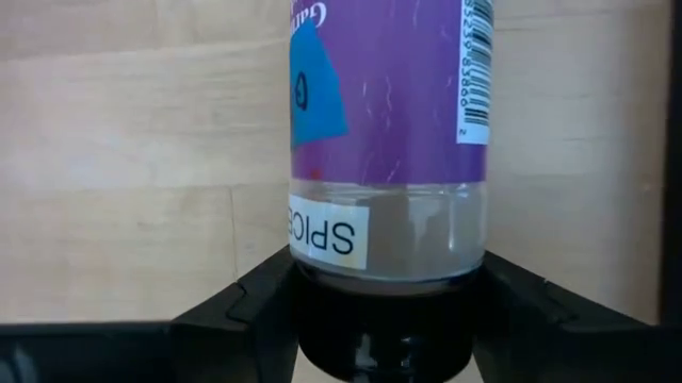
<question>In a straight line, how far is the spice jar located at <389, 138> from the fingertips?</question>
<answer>5.1 cm</answer>
